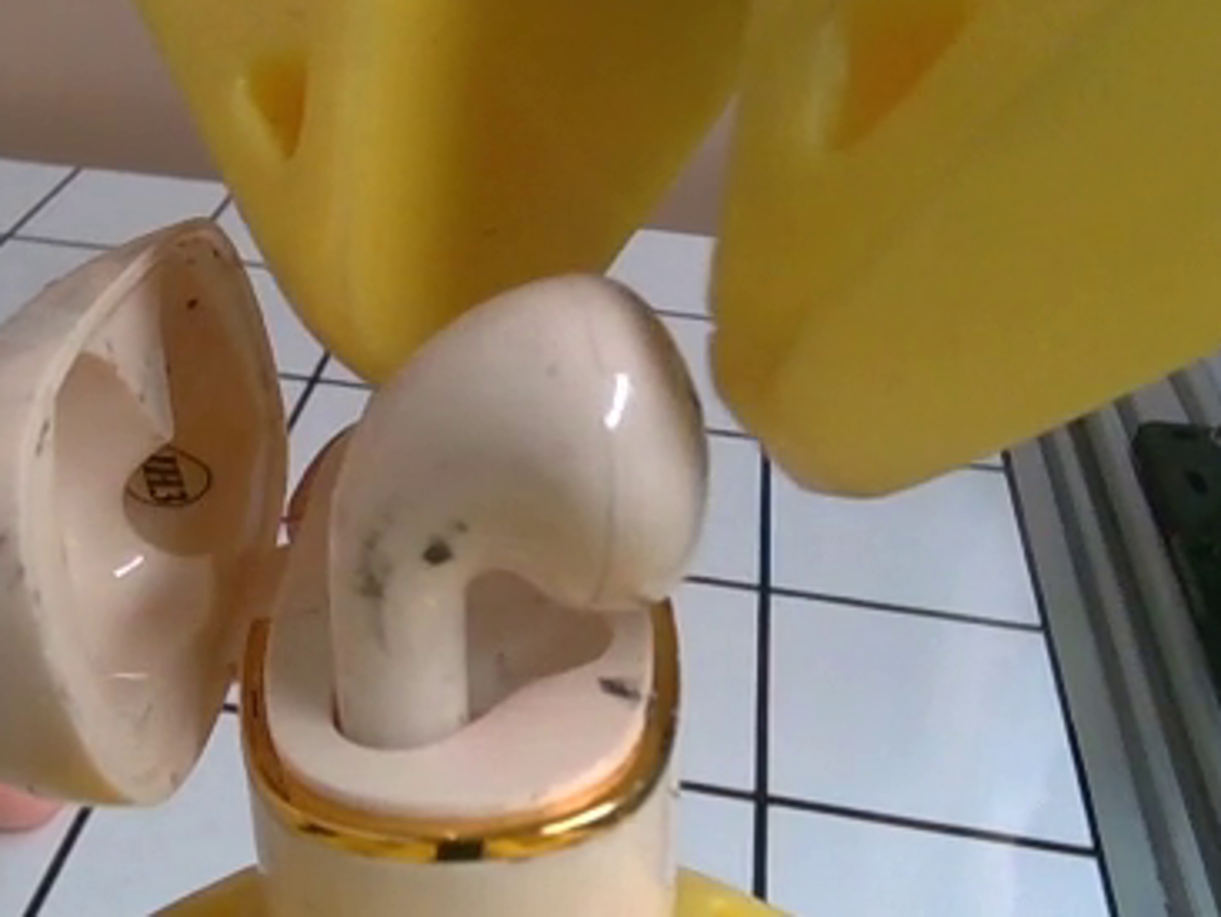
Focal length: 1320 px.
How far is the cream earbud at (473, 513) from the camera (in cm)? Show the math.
Physical span ≈ 1.9 cm
Opposite edges: (331, 605), (685, 377)
Apparent span = √((685 - 331)² + (605 - 377)²) = 421 px
Distance from the camera = focal length × physical span / apparent span = 1320 × 1.9 / 421 = 6.0 cm
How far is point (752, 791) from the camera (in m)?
0.408
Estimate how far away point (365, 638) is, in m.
0.061
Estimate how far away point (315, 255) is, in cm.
6.7
